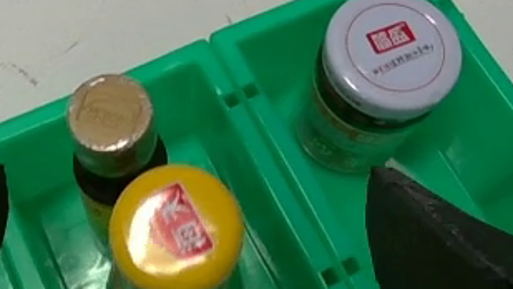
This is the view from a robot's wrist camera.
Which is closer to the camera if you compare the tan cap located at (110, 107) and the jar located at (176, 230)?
The jar.

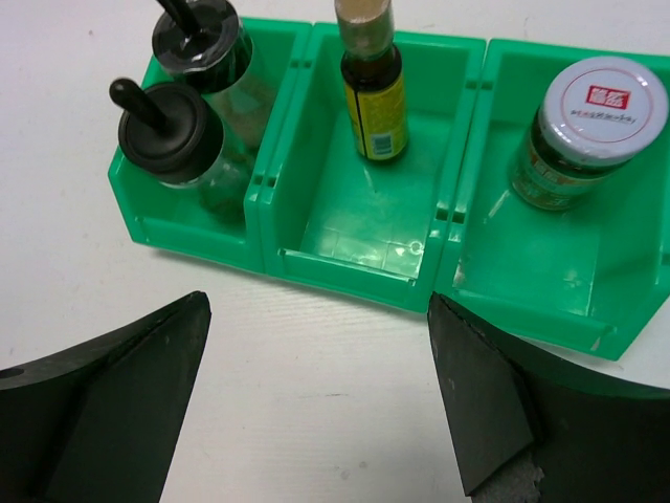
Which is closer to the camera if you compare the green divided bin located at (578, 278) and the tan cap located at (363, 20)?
The tan cap.

